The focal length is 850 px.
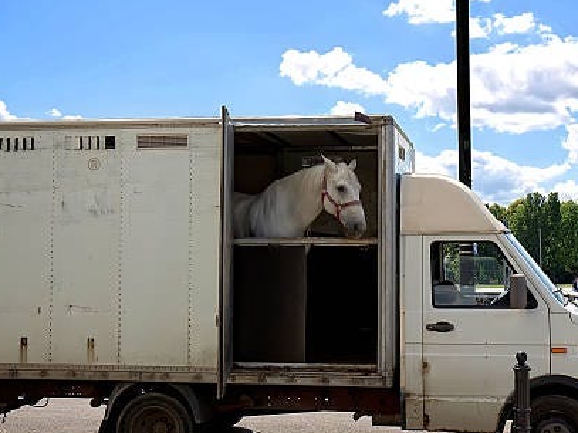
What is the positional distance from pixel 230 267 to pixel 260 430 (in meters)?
3.49

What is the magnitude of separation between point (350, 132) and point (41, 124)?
3.23 metres

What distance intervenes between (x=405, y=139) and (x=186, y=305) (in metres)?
3.01

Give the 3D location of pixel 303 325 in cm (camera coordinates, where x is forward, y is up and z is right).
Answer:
(936, -121, 16)

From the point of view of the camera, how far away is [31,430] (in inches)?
445

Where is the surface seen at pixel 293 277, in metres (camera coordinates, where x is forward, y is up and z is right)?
(9.51, -0.69, 0.05)

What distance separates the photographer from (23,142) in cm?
898

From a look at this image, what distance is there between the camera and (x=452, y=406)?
27.3 ft

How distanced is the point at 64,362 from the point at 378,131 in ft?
13.0

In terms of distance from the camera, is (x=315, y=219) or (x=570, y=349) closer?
(x=570, y=349)

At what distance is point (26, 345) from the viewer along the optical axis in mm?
8758

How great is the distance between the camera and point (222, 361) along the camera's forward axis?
331 inches

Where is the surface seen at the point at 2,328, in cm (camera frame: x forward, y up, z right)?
(881, -116, -296)

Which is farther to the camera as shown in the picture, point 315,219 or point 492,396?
point 315,219

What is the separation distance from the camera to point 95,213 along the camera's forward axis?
8.78 metres

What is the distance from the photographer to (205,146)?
8.66 metres

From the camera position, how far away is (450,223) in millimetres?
8533

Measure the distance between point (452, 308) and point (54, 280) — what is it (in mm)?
4060

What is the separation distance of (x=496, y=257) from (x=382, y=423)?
80.4 inches

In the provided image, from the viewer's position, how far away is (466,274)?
842cm
